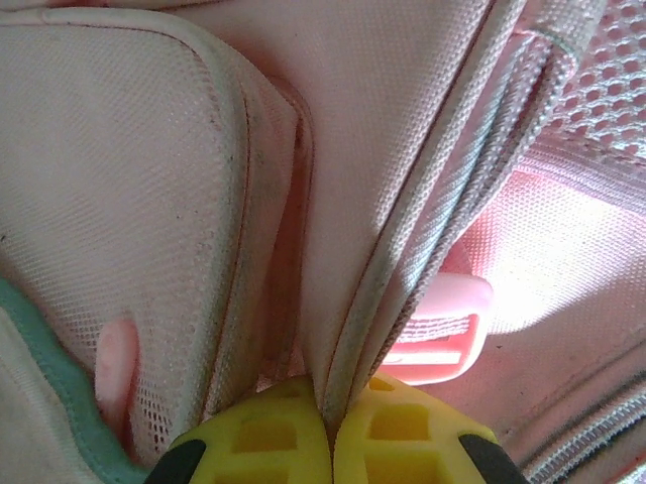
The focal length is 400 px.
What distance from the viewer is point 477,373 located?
12.2 cm

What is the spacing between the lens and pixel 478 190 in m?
0.063

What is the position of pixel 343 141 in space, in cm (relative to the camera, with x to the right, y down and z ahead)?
(0.3, -1.8, 7.0)

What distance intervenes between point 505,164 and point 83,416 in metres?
0.102

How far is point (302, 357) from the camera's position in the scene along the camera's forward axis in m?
0.088

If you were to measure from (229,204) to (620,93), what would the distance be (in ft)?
0.296

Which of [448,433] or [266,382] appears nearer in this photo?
[448,433]

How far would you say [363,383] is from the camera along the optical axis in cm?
7.4

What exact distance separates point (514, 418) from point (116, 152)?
131 millimetres

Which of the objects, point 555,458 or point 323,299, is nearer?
point 323,299

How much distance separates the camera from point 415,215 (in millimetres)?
63

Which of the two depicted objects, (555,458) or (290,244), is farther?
(555,458)

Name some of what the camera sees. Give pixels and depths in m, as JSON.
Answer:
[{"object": "bag", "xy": [404, 252], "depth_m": 0.065}, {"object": "pink buckle", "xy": [439, 343], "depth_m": 0.105}]

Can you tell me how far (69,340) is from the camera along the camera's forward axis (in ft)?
0.319

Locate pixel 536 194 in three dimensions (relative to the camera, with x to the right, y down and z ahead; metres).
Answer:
(0.055, -0.013, 0.103)

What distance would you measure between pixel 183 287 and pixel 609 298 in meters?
0.114

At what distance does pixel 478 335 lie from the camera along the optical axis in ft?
0.337

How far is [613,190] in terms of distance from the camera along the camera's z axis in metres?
0.096
